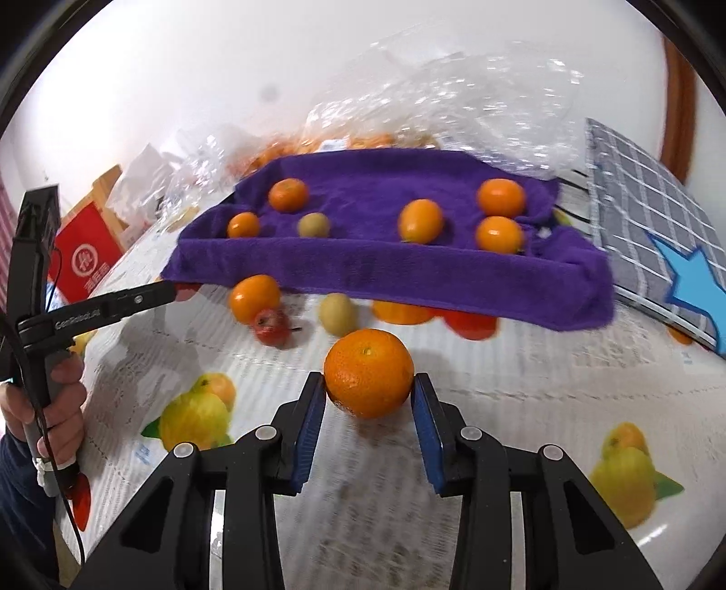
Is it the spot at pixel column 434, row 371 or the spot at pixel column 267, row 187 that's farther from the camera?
The spot at pixel column 267, row 187.
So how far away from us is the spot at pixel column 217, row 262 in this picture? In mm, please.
207 mm.
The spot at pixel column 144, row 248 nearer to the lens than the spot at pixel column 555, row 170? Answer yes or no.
No.
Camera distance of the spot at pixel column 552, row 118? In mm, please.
208 mm.
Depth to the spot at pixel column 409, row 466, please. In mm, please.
111 mm.
